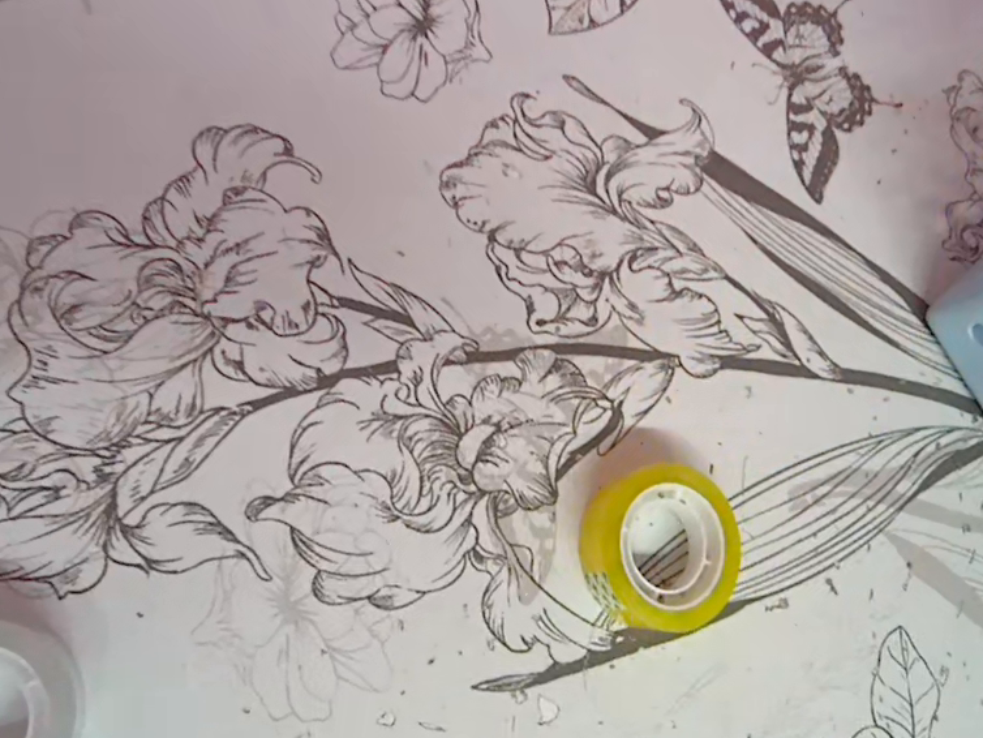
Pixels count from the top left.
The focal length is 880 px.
Is the width of the small yellow tape roll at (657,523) smaller than 120 mm? (yes/no)
yes

Camera stays still; the small yellow tape roll moves. Right or left to be horizontally centred?
left

